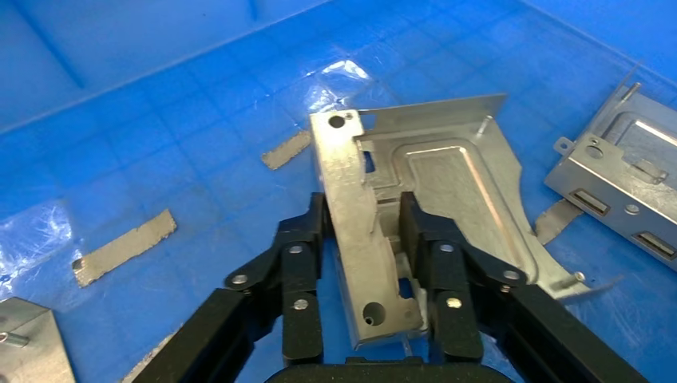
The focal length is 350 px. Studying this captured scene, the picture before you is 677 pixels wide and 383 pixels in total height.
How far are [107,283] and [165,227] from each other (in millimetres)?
44

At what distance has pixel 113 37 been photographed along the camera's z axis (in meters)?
0.264

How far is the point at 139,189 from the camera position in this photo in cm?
23.5

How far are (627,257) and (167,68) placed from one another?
37.2 centimetres

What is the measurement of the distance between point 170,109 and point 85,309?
15.5cm

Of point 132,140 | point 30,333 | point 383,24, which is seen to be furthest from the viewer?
point 383,24

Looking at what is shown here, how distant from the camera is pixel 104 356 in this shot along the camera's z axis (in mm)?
182

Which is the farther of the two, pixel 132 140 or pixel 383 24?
pixel 383 24

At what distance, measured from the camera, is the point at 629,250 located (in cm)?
21.7

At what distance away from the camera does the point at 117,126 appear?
26.6 centimetres

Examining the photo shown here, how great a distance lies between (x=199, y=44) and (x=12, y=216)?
0.632 feet

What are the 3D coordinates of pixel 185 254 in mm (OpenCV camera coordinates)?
(-94, 36, 211)

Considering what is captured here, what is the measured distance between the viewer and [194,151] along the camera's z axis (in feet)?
0.827

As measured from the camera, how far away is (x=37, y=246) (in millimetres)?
213

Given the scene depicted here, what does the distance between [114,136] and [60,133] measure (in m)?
0.043

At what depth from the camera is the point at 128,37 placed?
0.888ft

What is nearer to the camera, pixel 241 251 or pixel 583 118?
pixel 241 251

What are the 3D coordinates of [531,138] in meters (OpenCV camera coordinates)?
(0.146, -0.044, 0.263)

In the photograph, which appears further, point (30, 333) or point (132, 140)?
point (132, 140)

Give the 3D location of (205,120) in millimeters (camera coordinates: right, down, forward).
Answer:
(-103, -58, 268)

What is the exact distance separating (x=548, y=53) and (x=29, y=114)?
0.440m

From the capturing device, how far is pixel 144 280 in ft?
0.663

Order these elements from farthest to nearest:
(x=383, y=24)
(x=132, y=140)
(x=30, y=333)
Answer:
(x=383, y=24) → (x=132, y=140) → (x=30, y=333)
